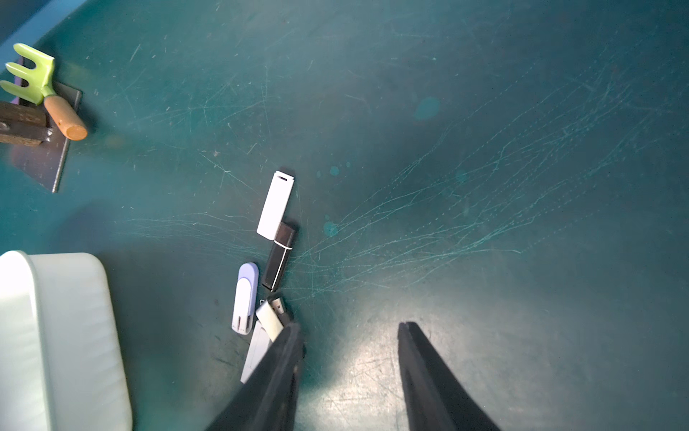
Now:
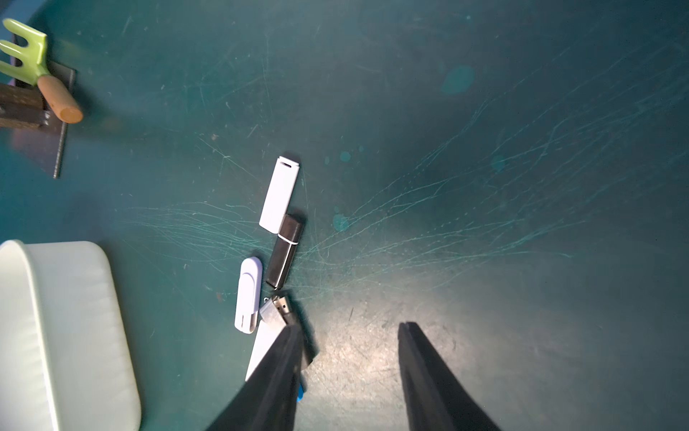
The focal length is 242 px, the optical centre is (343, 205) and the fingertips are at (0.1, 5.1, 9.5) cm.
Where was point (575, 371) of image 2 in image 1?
[528, 350]
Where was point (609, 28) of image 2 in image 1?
[539, 71]
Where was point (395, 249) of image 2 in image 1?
[378, 251]
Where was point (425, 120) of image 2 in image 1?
[401, 141]
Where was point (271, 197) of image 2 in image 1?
[268, 208]
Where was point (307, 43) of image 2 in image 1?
[302, 75]
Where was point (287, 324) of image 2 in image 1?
[283, 324]
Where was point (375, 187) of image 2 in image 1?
[361, 197]
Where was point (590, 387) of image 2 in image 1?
[541, 363]
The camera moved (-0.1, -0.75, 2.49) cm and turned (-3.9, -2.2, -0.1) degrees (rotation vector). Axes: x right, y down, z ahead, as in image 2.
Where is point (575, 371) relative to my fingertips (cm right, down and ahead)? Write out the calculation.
Same point in image 1: (528, 350)
Lens distortion: small
Corrected for the turn = (528, 350) rotated by (3.9, 2.2, 0.1) degrees = (535, 333)
Parallax in x = 535 - 575 = -40 px
Pixels from centre = 535 - 343 = 192 px
Depth = (focal length * move right - pixels from centre * move ahead) / parallax = (242 * (-0.1) - 192 * 2.49) / (-40) = (-24.2 - 478.08) / (-40) = -502.28 / (-40) = 12.6 cm
Right of the camera ≈ 12.1 cm
Down from the camera ≈ 8.1 cm
From the fingertips = (right, down, depth) - fingertips = (12.1, 8.1, 12.6) - (0.1, 5.1, 9.5) = (12.0, 3.0, 3.1) cm
Between the fingers? no
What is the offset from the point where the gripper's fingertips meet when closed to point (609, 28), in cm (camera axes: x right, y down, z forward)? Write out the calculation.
Same point in image 1: (539, 71)
Lens distortion: small
Corrected for the turn = (539, 71) rotated by (3.9, 2.2, 0.1) degrees = (564, 44)
Parallax in x = 564 - 609 = -45 px
Pixels from centre = 564 - 343 = 221 px
Depth = (focal length * move right - pixels from centre * move ahead) / parallax = (242 * (-0.1) - 221 * 2.49) / (-45) = (-24.2 - 550.29) / (-45) = -574.49 / (-45) = 12.8 cm
Right of the camera ≈ 14.2 cm
Down from the camera ≈ -8.7 cm
From the fingertips = (right, down, depth) - fingertips = (14.2, -8.7, 12.8) - (0.1, 5.1, 9.5) = (14.1, -13.8, 3.3) cm
Between the fingers? no
